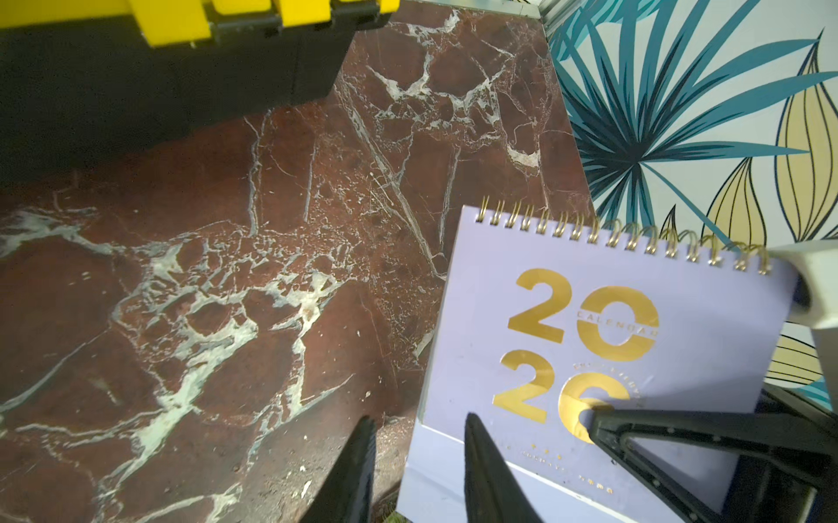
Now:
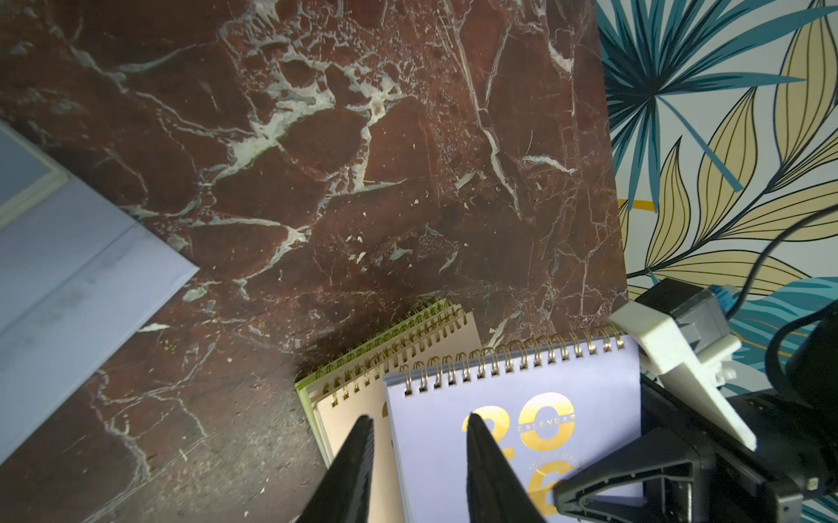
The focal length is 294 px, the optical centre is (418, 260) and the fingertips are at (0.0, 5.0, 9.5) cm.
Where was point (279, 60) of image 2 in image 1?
[186, 314]
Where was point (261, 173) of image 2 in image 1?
[175, 449]
